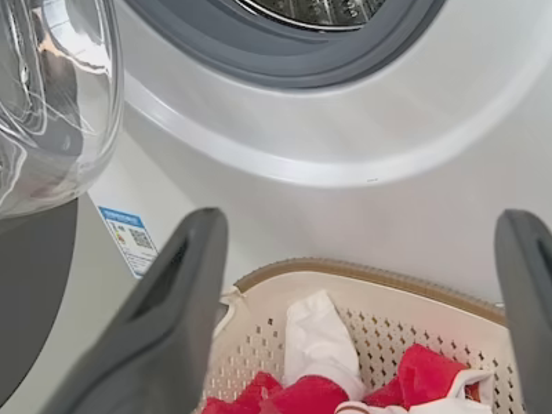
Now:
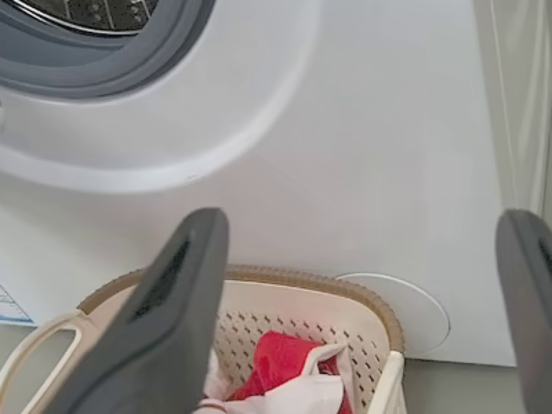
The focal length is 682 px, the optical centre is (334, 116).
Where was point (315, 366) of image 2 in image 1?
[461, 389]
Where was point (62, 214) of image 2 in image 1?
[231, 190]
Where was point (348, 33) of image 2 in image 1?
out of view
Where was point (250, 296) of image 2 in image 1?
[402, 303]
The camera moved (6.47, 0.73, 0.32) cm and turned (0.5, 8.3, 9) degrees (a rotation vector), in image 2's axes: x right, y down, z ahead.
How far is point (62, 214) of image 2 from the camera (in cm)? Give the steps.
In image 1: (231, 190)
Lens distortion: small
Without the rotation = (231, 190) rotated by (-0.5, -8.3, -9) degrees = (141, 222)
Disparity in x = 141 - 62 = 79 px
Pixels from centre = 141 - 334 = -193 px
Depth = (focal length * move right - pixels from centre * move ahead) / disparity = (682 * 6.47 - (-193) * 0.32) / 79 = (4412.54 - (-61.76)) / 79 = 4474.3 / 79 = 56.6 cm
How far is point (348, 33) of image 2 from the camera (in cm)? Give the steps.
In image 1: out of view, so can't triangulate
Depth by eye ~ 38.0 cm
